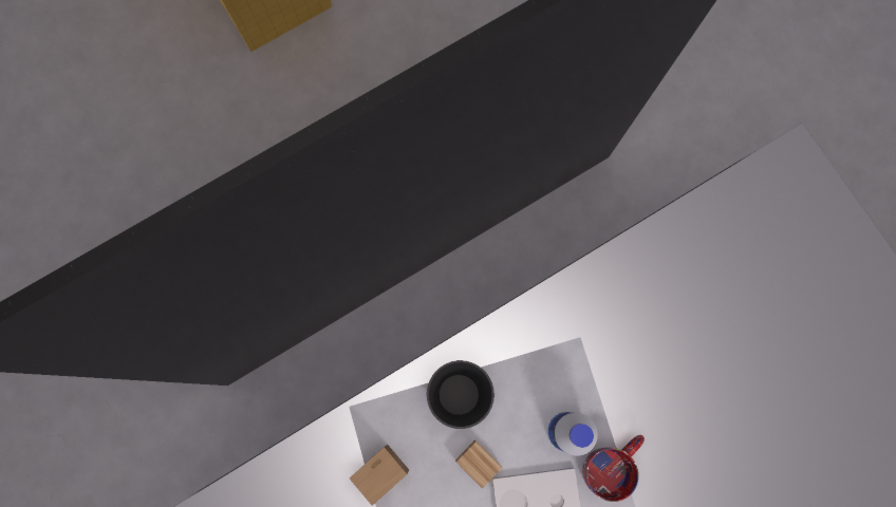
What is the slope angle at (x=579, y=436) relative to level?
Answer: Around 0 degrees
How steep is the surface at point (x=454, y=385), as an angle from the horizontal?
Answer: Around 0 degrees
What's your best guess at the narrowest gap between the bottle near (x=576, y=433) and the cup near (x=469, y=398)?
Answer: Around 9.4 cm
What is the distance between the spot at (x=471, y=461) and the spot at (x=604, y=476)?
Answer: Around 19.8 cm
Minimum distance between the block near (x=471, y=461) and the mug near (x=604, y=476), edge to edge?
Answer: Around 11.5 cm
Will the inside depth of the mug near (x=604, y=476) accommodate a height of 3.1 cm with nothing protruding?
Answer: Yes
